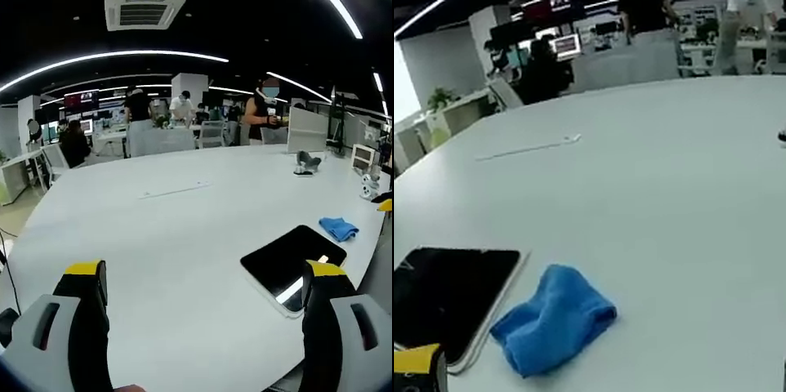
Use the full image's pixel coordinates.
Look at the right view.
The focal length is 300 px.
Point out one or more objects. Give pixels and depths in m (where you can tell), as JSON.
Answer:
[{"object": "cleaning cloth", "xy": [552, 320], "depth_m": 0.211}, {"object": "table", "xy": [726, 286], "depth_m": 0.227}, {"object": "mirror", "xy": [440, 299]}]

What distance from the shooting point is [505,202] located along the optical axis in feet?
1.528

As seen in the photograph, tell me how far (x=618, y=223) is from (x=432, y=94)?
545.0cm

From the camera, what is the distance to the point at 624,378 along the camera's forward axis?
18.1 cm

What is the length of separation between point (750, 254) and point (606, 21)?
19.995ft

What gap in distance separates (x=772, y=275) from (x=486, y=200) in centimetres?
44.1

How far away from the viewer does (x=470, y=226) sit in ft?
1.406

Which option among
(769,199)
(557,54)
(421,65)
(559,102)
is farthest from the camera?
(421,65)

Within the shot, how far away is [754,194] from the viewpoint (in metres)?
0.328

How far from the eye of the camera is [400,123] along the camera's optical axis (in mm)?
4335

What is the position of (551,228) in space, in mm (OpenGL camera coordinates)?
(-48, -41, -367)

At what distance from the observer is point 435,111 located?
401.6 cm

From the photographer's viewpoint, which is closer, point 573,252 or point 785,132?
point 573,252

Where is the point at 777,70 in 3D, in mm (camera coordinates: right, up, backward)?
(1742, 1238, -2214)

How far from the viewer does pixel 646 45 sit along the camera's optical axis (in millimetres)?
1118

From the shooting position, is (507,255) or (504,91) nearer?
(507,255)

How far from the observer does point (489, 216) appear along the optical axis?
440 mm

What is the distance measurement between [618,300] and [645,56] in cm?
114.3
